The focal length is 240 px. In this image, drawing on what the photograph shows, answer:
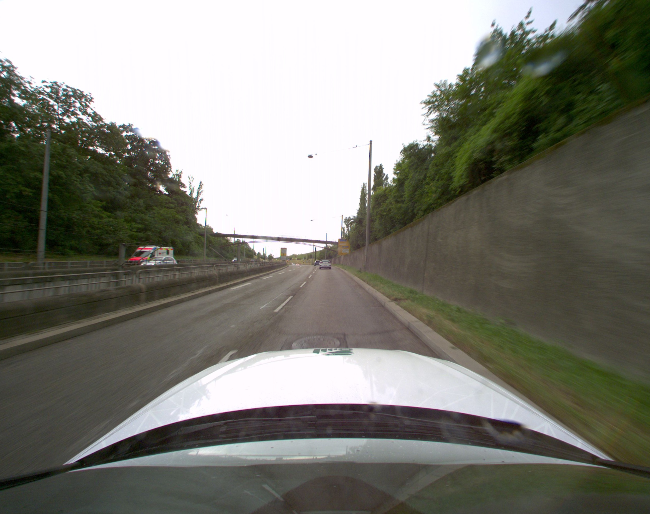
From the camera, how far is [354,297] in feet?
31.2

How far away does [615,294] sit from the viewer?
109 inches

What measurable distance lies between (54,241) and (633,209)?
1409 inches

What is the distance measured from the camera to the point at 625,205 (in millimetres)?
2790

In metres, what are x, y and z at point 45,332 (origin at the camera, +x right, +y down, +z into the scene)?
(-5.37, 1.44, 4.59)

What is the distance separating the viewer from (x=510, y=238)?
178 inches

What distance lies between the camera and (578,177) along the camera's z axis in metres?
3.38

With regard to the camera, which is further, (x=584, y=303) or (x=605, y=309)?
(x=584, y=303)

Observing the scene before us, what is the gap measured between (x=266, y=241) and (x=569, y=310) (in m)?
68.4

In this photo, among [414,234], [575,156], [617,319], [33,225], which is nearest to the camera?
[617,319]

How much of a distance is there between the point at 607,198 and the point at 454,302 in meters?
3.76

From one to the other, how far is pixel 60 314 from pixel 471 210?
9405mm

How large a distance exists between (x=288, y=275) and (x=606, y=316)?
1927 cm

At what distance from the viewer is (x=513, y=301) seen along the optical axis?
427 cm

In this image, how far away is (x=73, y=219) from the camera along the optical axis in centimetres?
2275

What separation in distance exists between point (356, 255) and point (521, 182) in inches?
997

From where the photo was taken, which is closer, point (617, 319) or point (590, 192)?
point (617, 319)

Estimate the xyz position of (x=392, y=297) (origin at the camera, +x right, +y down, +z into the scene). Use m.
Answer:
(2.07, 1.34, 7.97)

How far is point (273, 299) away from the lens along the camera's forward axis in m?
9.23

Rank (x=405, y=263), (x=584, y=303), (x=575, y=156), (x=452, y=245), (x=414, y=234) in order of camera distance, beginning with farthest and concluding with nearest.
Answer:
1. (x=405, y=263)
2. (x=414, y=234)
3. (x=452, y=245)
4. (x=575, y=156)
5. (x=584, y=303)

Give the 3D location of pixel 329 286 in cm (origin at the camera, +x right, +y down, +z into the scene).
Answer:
(-2, 165, 1313)

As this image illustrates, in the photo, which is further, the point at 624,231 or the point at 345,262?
the point at 345,262

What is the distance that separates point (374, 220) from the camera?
1000 inches
